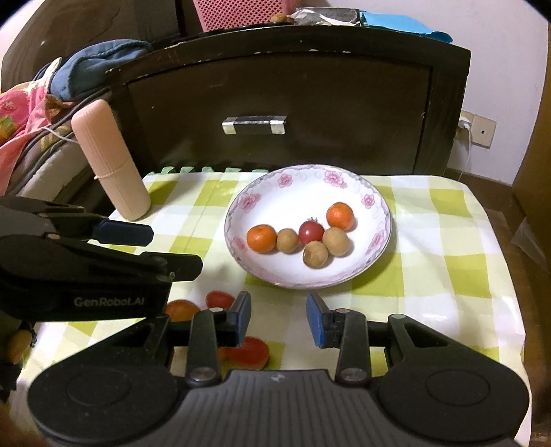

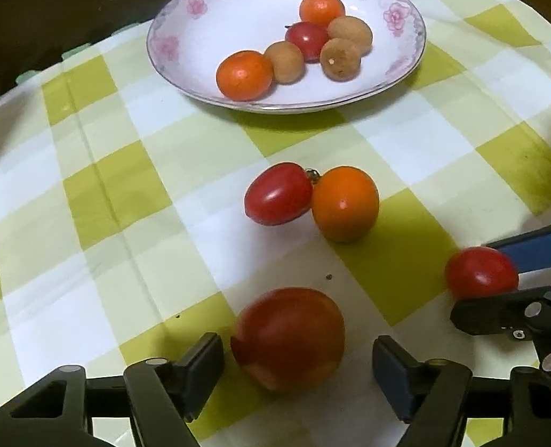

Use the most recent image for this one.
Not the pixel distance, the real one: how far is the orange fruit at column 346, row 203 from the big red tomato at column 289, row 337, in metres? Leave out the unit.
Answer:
0.071
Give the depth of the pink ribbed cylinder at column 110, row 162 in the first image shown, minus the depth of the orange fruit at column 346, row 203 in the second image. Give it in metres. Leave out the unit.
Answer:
0.099
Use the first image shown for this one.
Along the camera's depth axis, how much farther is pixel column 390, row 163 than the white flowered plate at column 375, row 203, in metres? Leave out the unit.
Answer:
0.042
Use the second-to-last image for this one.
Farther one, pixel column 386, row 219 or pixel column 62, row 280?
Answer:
pixel column 386, row 219
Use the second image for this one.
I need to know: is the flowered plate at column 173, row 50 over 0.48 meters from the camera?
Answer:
no
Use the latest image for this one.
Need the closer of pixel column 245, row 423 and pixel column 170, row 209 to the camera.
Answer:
pixel column 245, row 423
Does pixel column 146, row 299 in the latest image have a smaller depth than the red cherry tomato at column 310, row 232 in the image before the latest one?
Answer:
yes
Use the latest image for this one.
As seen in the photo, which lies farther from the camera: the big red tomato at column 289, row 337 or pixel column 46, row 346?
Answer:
pixel column 46, row 346
